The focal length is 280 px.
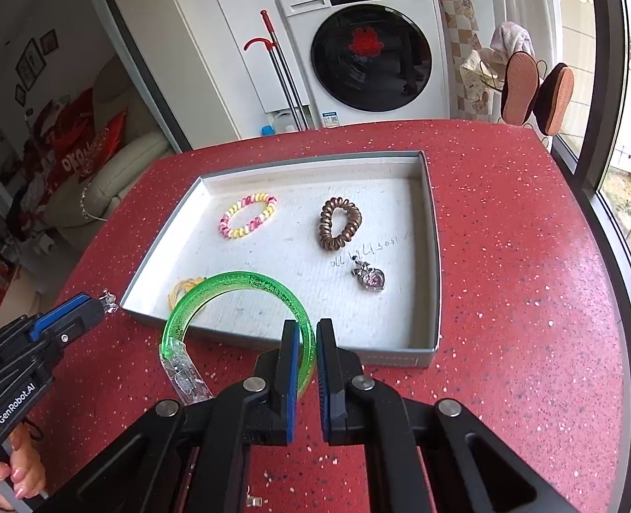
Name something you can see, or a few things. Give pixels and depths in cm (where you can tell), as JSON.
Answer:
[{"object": "open grey tray", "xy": [434, 242], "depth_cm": 19.8}, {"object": "clear green bangle", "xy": [238, 280]}, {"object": "pink-and-yellow coil tie", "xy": [272, 207]}, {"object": "brown coil tie", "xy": [326, 229]}]

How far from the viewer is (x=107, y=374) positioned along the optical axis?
0.764 ft

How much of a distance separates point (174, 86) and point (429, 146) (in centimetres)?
104.8

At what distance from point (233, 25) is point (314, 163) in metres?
1.131

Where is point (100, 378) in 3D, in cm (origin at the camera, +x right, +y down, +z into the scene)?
(-24.4, 13.9, 23.2)

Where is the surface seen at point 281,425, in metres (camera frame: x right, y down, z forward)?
(-0.008, 0.042, 0.061)

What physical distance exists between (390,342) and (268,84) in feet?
4.283

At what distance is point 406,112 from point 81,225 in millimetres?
1633

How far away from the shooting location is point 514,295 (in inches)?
7.26

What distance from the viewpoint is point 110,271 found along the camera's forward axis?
350 mm

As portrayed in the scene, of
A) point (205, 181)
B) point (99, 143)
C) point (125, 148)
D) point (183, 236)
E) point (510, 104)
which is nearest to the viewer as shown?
point (183, 236)

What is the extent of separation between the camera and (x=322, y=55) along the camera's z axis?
3.129 feet

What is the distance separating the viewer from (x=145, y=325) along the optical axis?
262 mm

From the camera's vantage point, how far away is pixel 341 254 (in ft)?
0.822

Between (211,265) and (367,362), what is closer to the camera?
(367,362)

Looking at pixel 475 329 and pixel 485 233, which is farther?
pixel 485 233

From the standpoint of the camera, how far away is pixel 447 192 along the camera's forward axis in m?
0.271

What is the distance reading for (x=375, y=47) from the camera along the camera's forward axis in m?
0.872
